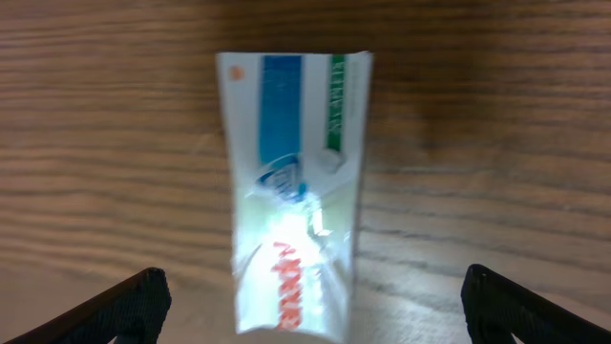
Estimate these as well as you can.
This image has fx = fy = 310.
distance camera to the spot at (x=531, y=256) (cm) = 13.3
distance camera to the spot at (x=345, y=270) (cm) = 12.0
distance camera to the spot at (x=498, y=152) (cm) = 12.4
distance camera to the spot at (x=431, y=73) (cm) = 12.0
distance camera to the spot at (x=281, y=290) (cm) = 12.2
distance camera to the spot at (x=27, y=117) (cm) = 16.0
